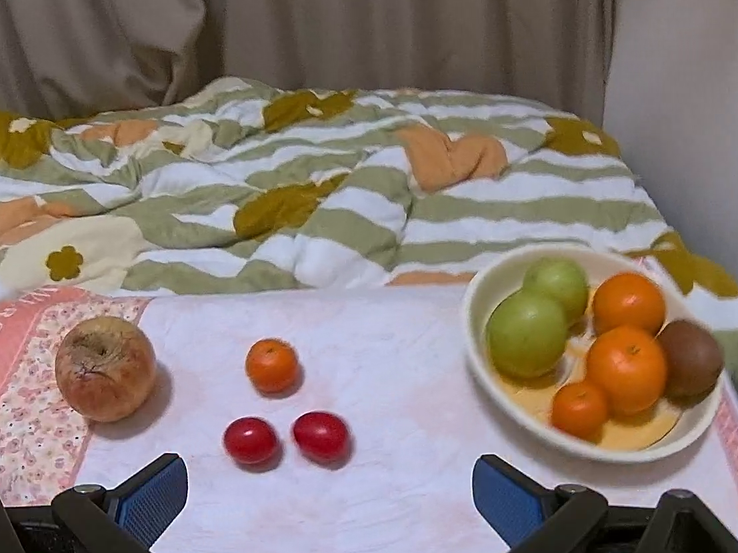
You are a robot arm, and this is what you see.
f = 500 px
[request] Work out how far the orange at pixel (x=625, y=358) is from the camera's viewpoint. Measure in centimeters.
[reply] 27.2 centimeters or so.
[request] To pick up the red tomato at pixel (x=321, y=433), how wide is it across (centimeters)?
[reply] Looks like 3.3 centimeters.
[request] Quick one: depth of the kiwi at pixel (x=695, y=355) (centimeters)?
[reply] 26.5 centimeters, roughly.
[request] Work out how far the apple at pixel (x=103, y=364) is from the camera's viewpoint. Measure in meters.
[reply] Looks like 0.296 meters.
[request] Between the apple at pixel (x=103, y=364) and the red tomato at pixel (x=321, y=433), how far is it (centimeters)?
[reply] About 14.5 centimeters apart.
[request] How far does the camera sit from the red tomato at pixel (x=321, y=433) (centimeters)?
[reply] Maybe 28.8 centimeters.
